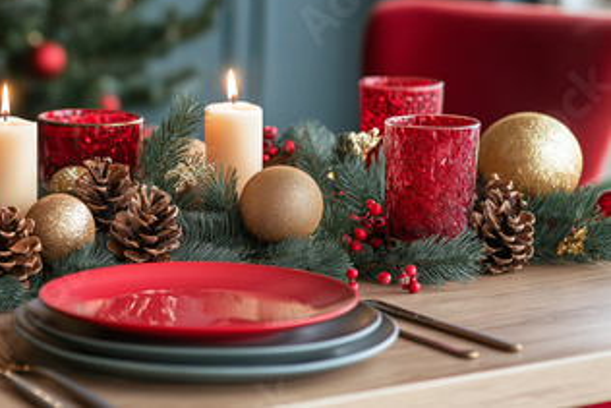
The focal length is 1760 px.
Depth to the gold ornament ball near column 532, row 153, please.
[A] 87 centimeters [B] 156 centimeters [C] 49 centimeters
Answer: B
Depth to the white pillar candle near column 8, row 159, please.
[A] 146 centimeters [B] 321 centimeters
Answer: A
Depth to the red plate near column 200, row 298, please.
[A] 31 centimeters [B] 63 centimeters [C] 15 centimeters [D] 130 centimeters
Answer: D
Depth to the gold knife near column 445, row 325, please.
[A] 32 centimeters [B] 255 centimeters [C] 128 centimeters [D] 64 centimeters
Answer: C
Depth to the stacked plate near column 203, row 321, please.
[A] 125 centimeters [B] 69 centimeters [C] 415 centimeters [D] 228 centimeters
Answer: A
